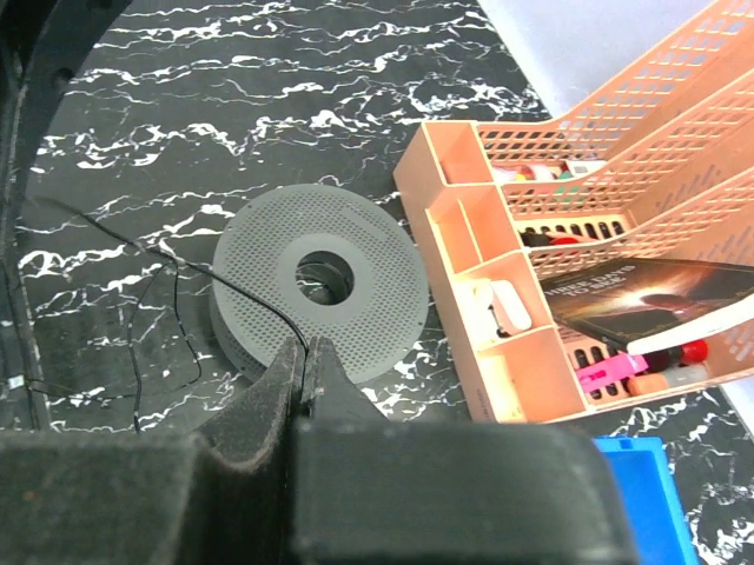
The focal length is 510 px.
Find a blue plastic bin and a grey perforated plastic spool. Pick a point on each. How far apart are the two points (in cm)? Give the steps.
Blue plastic bin: pixel (636, 458), depth: about 43.0 cm
Grey perforated plastic spool: pixel (301, 220), depth: about 47.9 cm
Offset in the image plane: about 35.5 cm
Depth offset = 47.9 - 43.0 = 4.9 cm
Straight-line distance = sqrt(offset in the image plane^2 + depth offset^2) = sqrt(35.5^2 + 4.9^2) = 35.8 cm
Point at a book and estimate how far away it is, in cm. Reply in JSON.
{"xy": [647, 305], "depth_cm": 43.8}
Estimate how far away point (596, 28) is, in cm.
67.9
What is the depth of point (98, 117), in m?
0.547
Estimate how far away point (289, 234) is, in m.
0.469
